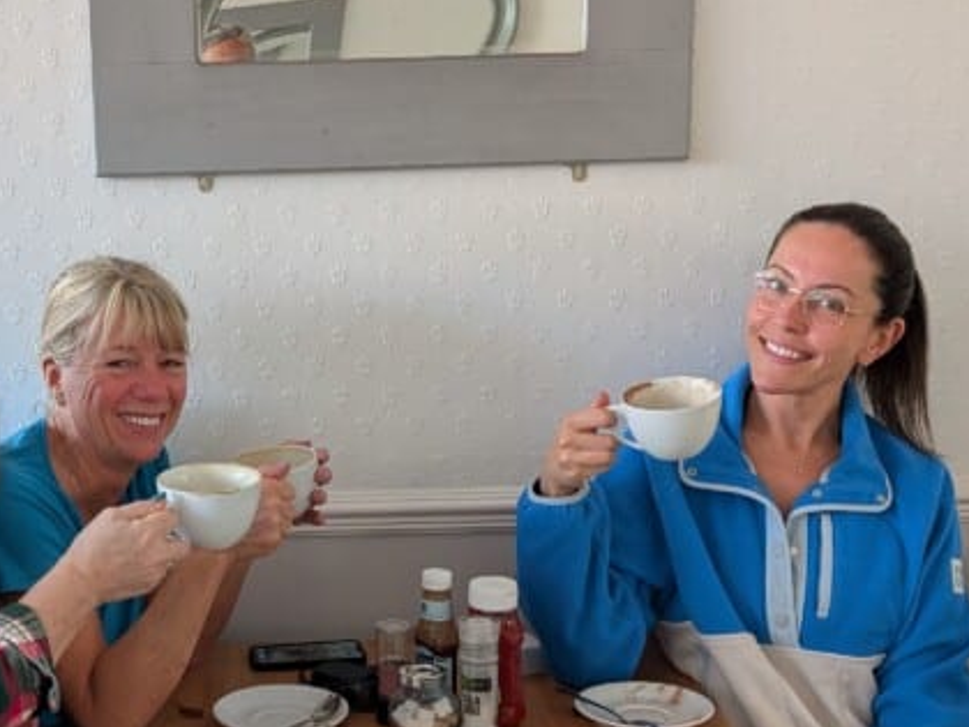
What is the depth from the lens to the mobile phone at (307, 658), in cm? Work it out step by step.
Edge pixels: (247, 660), (365, 652)
Physical size across the view: about 15.6 cm
Size in pixels = sqrt((365 - 247)^2 + (660 - 652)^2) = 118 px
Focal length: about 1630 px
Distance from the camera = focal length * physical size / size in pixels = 1630 * 15.6 / 118 = 215.5 cm
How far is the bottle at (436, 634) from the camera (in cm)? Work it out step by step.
Edge pixels: (452, 573), (452, 686)
Physical size across the view: about 13.5 cm
Size in pixels = 686 - 573 = 113 px
Distance from the camera = focal length * physical size / size in pixels = 1630 * 13.5 / 113 = 194.7 cm
